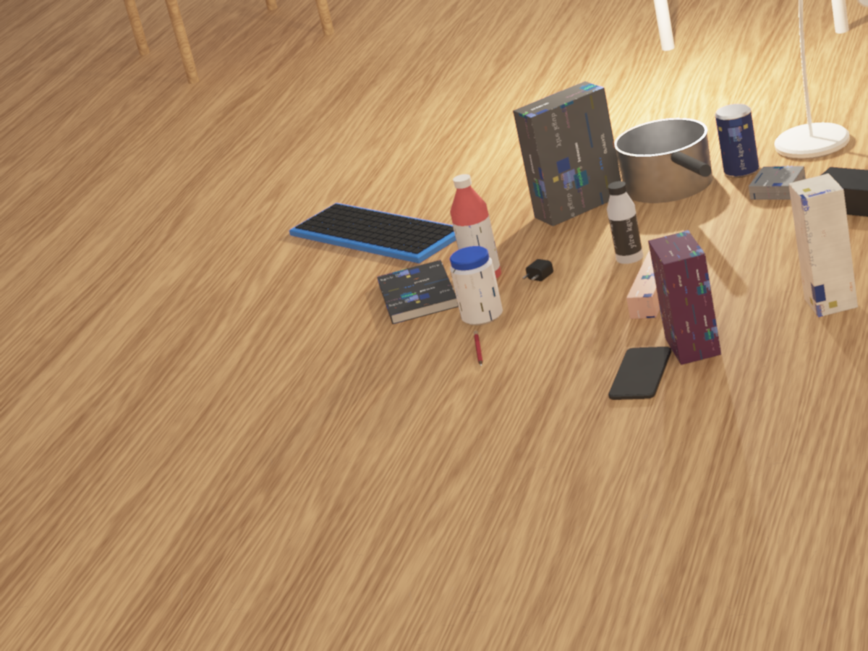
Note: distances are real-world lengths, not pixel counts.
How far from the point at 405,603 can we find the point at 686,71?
186.8cm

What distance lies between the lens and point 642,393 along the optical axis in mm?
2752

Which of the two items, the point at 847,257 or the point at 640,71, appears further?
the point at 640,71

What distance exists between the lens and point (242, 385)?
10.074 ft

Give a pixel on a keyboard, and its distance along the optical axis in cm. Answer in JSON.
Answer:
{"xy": [376, 232], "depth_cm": 348.3}

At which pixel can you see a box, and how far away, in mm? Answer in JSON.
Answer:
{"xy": [685, 297], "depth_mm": 2772}

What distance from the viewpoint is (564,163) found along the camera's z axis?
334.8 cm

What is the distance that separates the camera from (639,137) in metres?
3.476

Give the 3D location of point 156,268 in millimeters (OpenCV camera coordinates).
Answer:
(-537, -110, 3598)

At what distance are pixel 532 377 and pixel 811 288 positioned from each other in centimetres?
45.1

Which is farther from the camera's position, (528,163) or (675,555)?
(528,163)

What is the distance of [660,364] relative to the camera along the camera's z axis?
2.819 metres

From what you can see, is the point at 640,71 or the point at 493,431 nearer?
the point at 493,431

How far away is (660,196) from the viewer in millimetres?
3364

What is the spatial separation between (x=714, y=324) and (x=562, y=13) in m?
1.852

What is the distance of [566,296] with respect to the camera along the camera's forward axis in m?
3.113

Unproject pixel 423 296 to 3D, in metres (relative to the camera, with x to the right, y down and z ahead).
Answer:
(-0.018, -0.049, 3.187)

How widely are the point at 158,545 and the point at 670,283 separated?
842 mm

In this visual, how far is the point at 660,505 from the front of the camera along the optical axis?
249.1 centimetres
